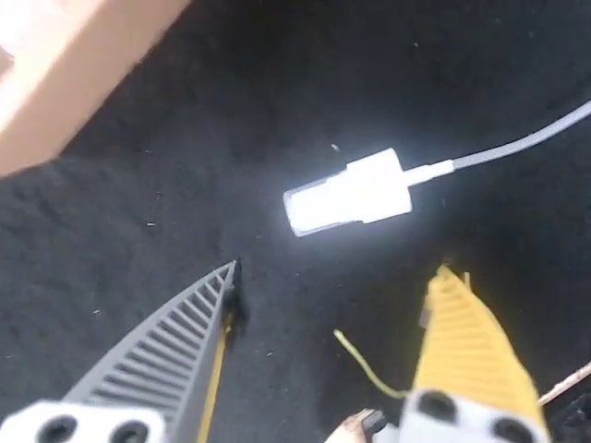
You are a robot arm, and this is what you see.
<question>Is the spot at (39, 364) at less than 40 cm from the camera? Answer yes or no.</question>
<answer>Yes</answer>
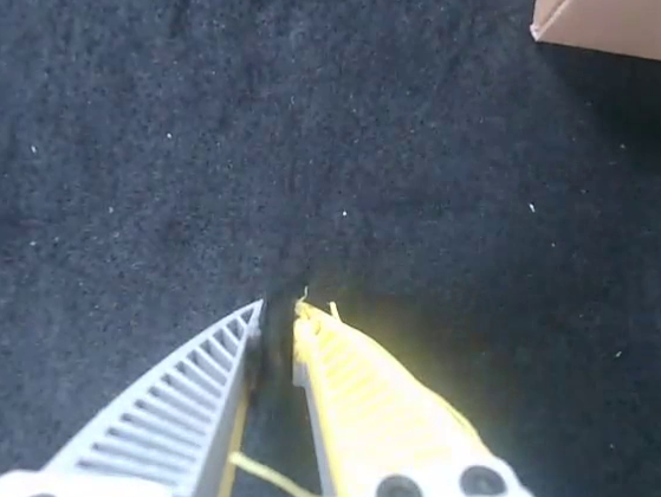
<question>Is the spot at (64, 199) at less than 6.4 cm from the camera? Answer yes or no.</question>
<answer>No</answer>
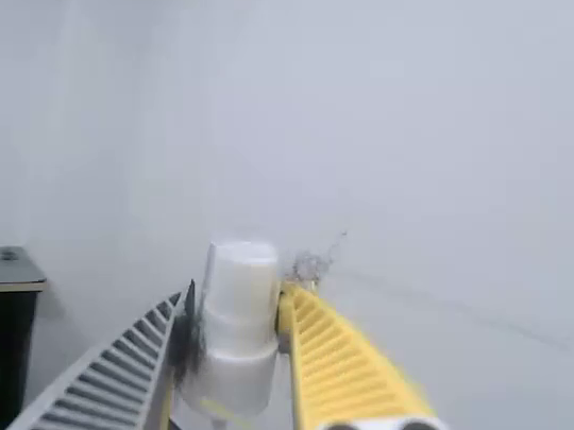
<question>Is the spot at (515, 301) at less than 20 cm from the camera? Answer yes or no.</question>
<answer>No</answer>
